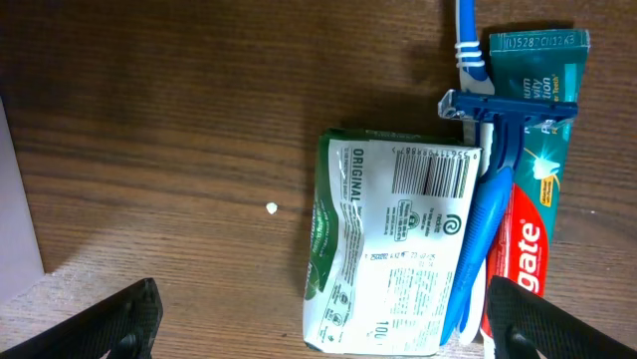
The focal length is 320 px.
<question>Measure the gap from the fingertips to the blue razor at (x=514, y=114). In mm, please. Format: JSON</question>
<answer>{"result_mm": 88}</answer>
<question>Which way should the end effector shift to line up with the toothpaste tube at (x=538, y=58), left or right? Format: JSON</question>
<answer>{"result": "right"}</answer>
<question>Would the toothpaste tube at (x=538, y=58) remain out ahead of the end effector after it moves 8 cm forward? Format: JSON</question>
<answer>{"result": false}</answer>
